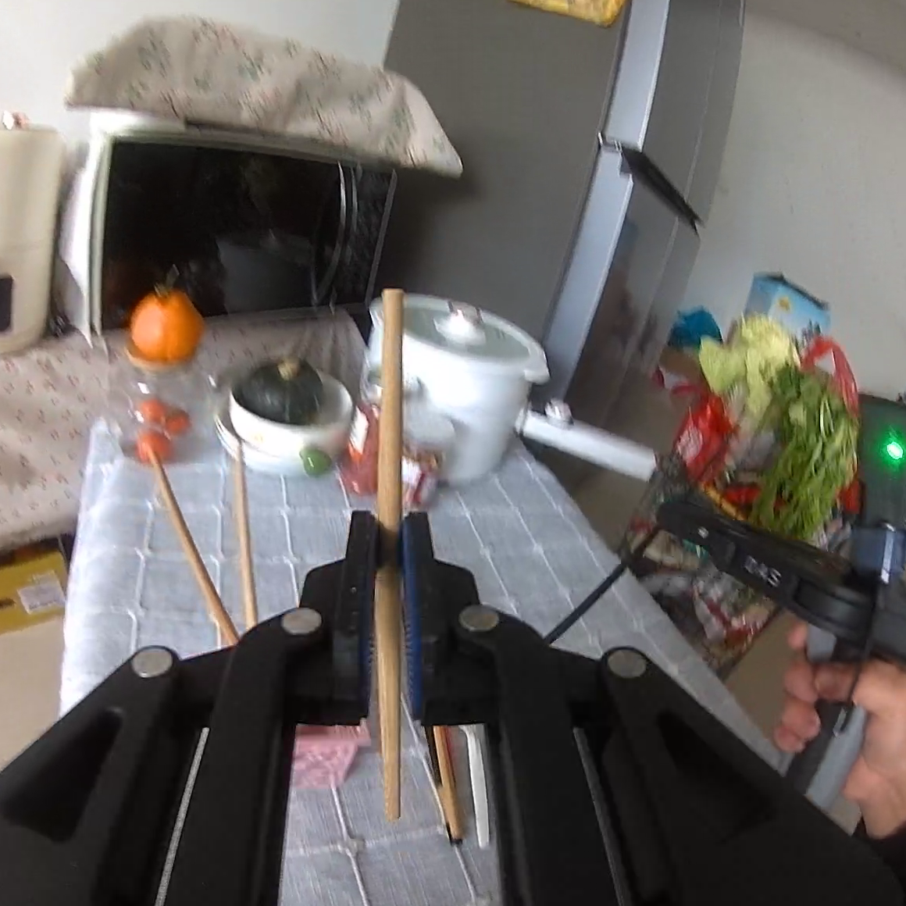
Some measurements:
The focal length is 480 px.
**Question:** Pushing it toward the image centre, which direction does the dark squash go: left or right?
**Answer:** right

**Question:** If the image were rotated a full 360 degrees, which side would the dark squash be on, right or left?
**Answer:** left

